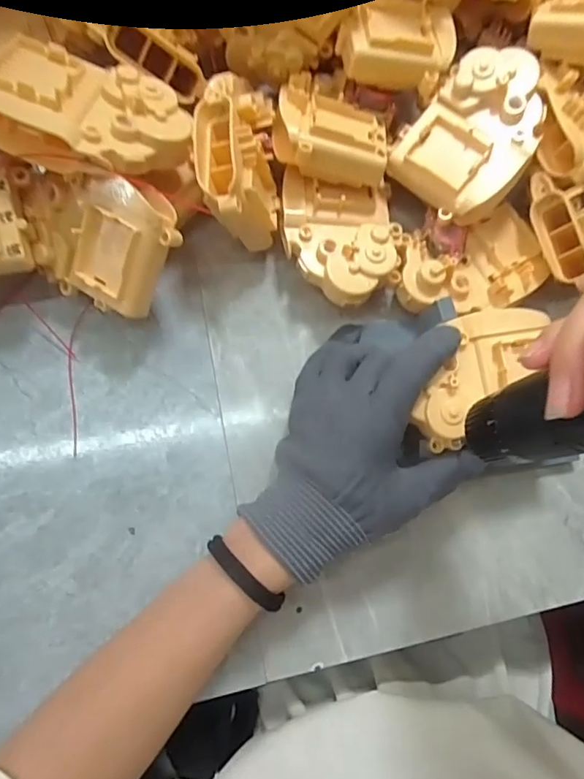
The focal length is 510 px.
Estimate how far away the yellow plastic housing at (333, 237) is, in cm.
32.6
